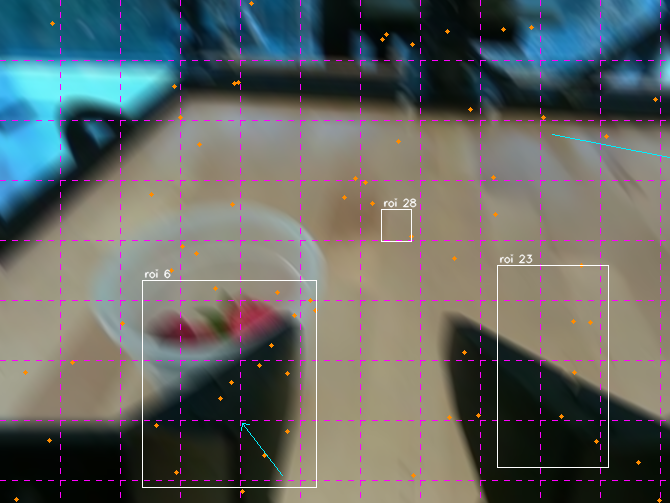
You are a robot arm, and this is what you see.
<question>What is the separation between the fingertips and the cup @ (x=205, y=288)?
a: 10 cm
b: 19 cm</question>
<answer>b</answer>
